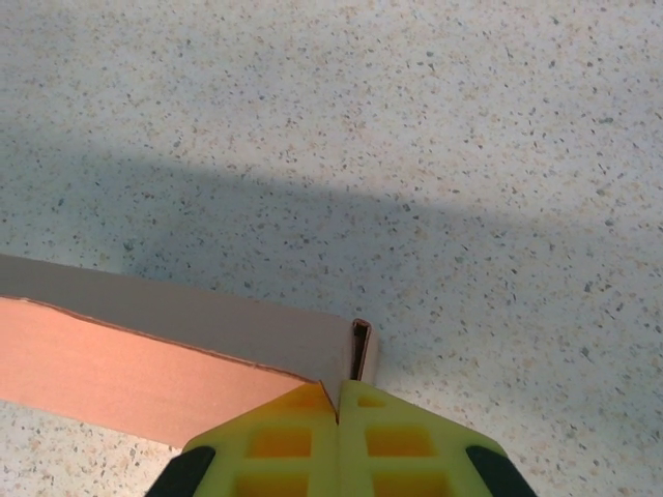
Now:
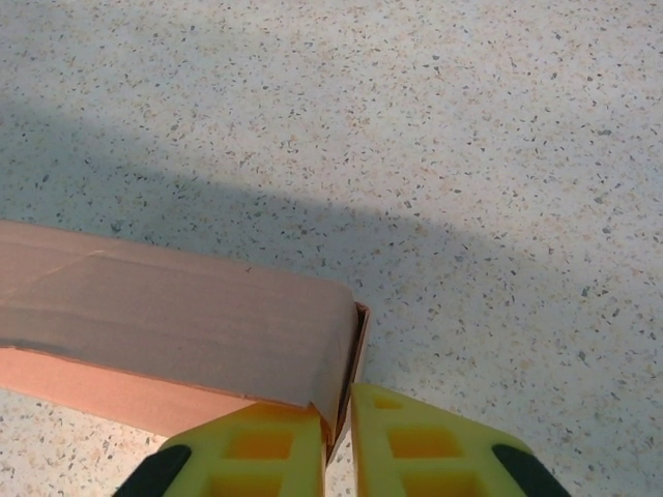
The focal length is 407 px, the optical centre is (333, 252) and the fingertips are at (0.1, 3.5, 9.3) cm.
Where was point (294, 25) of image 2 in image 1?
[287, 31]
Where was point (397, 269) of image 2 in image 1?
[398, 274]
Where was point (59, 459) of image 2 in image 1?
[92, 466]
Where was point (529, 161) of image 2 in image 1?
[528, 155]
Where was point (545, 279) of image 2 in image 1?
[546, 276]
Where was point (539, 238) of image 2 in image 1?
[539, 235]
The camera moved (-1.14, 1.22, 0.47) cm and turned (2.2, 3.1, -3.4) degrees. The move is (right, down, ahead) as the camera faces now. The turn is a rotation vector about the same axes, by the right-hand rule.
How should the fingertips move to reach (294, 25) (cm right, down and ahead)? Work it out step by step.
In image 1: (287, 31)
Lens distortion: small
With the camera's turn undone = (287, 31) rotated by (-2.2, -3.1, 3.4) degrees = (278, 47)
Parallax in y = 47 - 25 = 22 px
Pixels from centre = 47 - 252 = -205 px
Depth = (focal length * move down - pixels from centre * move ahead) / parallax = (407 * 1.22 - (-205) * 0.47) / 22 = (496.54 - (-96.35)) / 22 = 592.89 / 22 = 26.9 cm
Right of the camera = (x - centre x) * depth / focal length = (294 - 333) * 26.9 / 407 = -2.6 cm
Down from the camera = (y - centre y) * depth / focal length = (25 - 252) * 26.9 / 407 = -15.0 cm
From the fingertips = (right, down, depth) - fingertips = (-2.6, -15.0, 26.9) - (0.1, 3.5, 9.3) = (-2.7, -18.5, 17.6) cm
Is that point where the fingertips would close? no
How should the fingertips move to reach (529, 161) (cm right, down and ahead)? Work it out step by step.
In image 1: (528, 155)
Lens distortion: small
With the camera's turn undone = (528, 155) rotated by (-2.2, -3.1, 3.4) degrees = (505, 184)
Parallax in x = 505 - 529 = -24 px
Pixels from centre = 505 - 333 = 172 px
Depth = (focal length * move right - pixels from centre * move ahead) / parallax = (407 * (-1.14) - 172 * 0.47) / (-24) = (-463.98 - 80.84) / (-24) = -544.82 / (-24) = 22.7 cm
Right of the camera ~ 11.1 cm
Down from the camera ~ -5.2 cm
From the fingertips = (right, down, depth) - fingertips = (11.1, -5.2, 22.7) - (0.1, 3.5, 9.3) = (11.0, -8.7, 13.4) cm
Is that point where the fingertips would close? no
